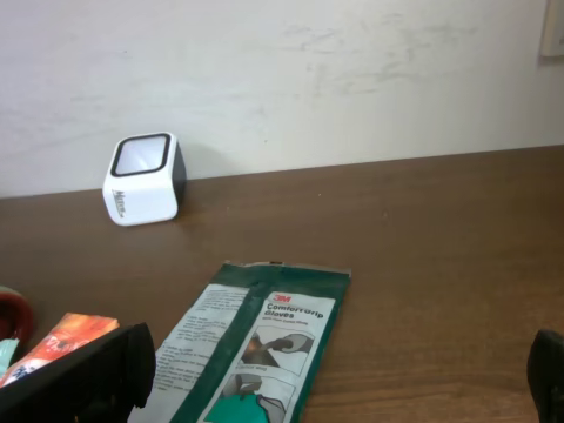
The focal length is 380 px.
Measured from the fingertips, the orange snack packet is 30.6 centimetres away.
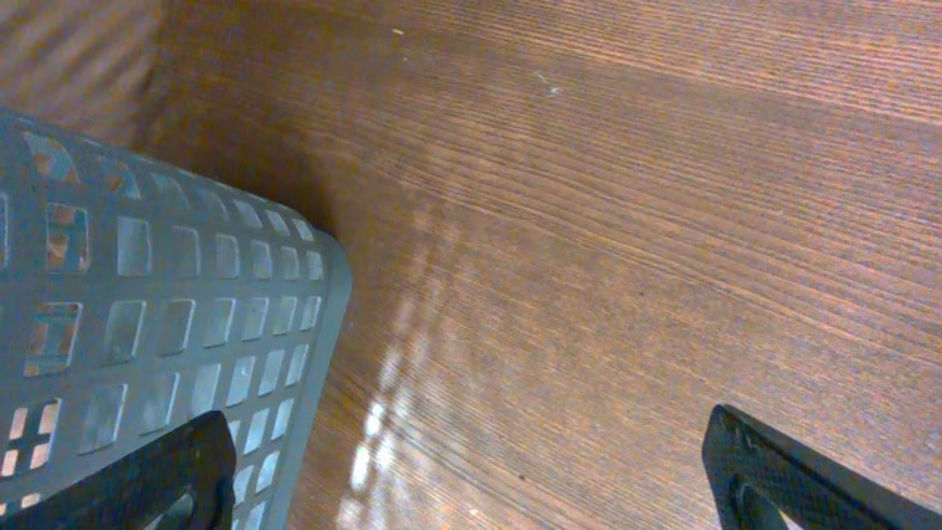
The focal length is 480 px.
Measured from the fingertips, the grey perforated plastic basket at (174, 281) is 16.2 centimetres away.
